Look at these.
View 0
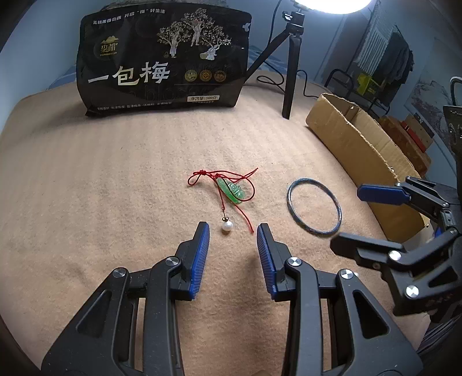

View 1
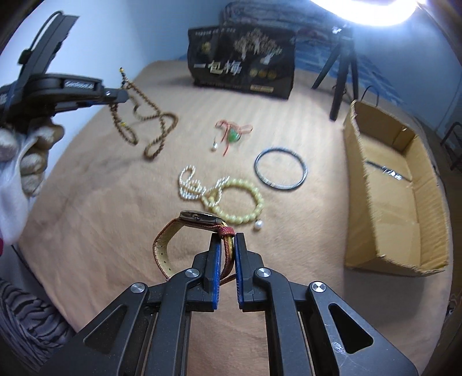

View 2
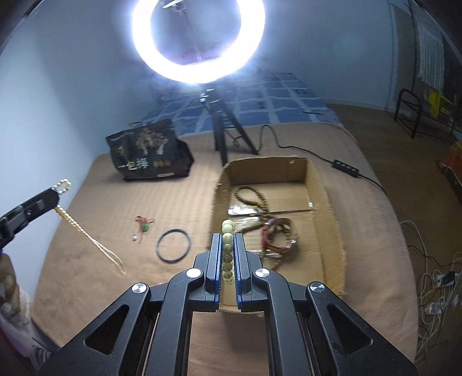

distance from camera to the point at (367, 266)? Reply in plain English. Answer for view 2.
Roughly 20.5 cm.
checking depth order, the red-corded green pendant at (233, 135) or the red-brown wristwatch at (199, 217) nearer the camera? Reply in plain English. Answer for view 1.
The red-brown wristwatch is closest.
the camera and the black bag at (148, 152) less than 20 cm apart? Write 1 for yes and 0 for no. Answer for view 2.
0
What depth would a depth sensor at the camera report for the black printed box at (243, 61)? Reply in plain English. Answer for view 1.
Close to 29.0 cm.
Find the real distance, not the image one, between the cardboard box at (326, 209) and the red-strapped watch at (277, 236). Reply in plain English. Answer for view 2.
~9.3 cm
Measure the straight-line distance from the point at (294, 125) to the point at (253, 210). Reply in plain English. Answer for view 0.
It comes to 18.7 cm.
